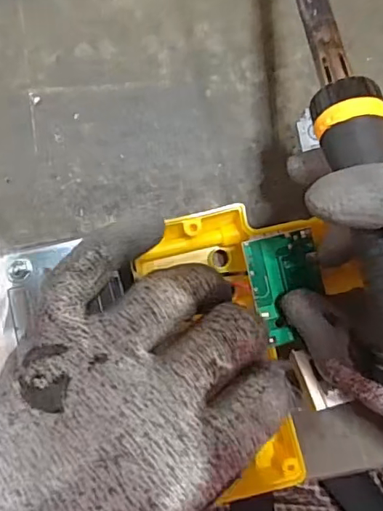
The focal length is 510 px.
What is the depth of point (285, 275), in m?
0.215
